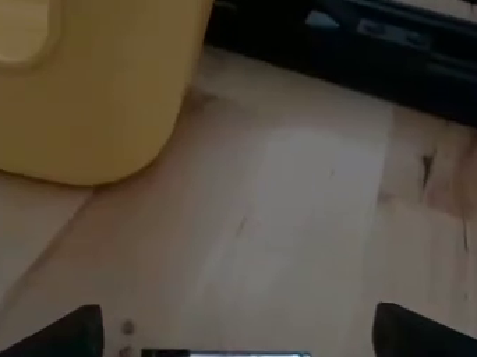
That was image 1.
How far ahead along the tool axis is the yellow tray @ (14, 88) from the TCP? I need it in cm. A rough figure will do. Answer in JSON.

{"answer_cm": 3}

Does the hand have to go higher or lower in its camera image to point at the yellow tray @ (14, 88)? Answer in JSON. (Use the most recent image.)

{"answer": "up"}

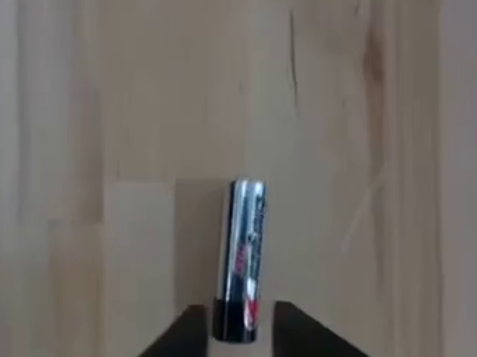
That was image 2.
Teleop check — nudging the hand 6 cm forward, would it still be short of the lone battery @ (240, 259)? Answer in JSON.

{"answer": false}

